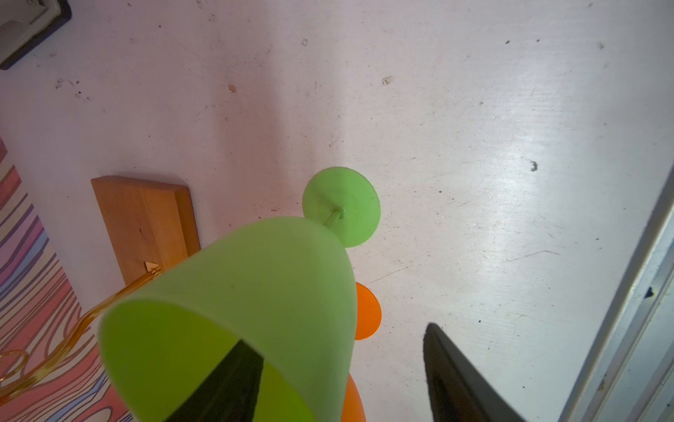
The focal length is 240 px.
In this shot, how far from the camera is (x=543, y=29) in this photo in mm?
146

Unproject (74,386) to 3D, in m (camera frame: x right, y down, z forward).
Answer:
(-0.502, 0.317, 0.447)

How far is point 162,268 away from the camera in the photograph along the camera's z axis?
288 mm

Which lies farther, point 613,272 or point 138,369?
point 613,272

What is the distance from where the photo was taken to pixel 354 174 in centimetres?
20.6

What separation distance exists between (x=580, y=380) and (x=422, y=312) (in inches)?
5.88

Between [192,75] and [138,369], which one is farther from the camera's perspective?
[192,75]

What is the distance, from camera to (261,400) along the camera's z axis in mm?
111

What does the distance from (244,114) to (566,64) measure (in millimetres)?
240

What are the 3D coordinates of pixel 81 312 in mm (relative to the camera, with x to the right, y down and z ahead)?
(-491, 187, 447)

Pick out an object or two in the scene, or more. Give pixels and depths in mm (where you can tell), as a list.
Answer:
- translucent green plastic wine glass [255,285]
- white table [474,109]: 169 mm

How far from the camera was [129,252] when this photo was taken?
0.294 metres

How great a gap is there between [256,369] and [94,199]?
1.268ft

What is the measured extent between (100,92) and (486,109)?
1.223 ft

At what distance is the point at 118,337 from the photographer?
0.078m

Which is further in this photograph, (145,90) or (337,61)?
(145,90)

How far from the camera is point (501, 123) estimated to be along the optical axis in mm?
168

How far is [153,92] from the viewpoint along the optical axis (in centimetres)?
23.4
